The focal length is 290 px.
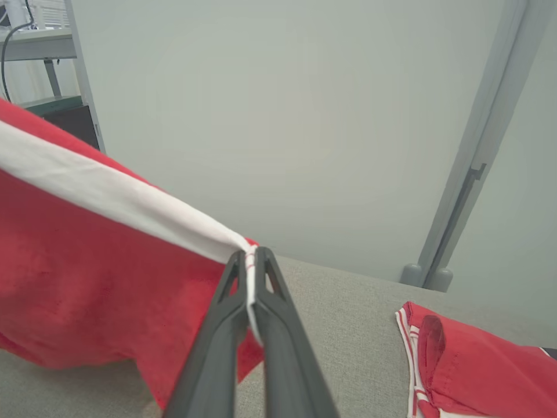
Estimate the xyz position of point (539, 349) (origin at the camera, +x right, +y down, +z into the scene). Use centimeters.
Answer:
(29.8, 16.0, 33.2)

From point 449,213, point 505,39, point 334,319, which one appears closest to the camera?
point 334,319

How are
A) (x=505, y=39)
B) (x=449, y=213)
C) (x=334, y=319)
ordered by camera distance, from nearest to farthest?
(x=334, y=319), (x=505, y=39), (x=449, y=213)

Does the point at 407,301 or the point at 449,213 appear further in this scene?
the point at 449,213

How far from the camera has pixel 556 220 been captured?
61.7 cm

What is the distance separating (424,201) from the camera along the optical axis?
677 millimetres

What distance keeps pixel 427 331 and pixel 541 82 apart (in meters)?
0.509

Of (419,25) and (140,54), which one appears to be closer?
(419,25)

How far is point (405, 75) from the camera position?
0.597 meters

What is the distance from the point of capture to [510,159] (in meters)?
0.606

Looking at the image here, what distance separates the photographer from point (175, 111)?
2.486 feet

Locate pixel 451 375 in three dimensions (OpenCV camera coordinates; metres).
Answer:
(0.168, 0.162, 0.279)

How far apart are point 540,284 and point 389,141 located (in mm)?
474

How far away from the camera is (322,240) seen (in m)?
0.785

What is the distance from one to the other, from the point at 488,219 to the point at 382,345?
468mm

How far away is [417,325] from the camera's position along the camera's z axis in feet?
1.196

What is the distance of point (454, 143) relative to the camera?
622 mm

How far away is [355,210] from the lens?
0.727 meters

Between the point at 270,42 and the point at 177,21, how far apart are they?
0.227 metres

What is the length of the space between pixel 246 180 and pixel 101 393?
590mm

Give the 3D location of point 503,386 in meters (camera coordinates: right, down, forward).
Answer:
(0.213, 0.168, 0.271)

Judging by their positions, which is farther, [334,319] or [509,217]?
[509,217]

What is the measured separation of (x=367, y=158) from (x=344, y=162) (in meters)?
0.050
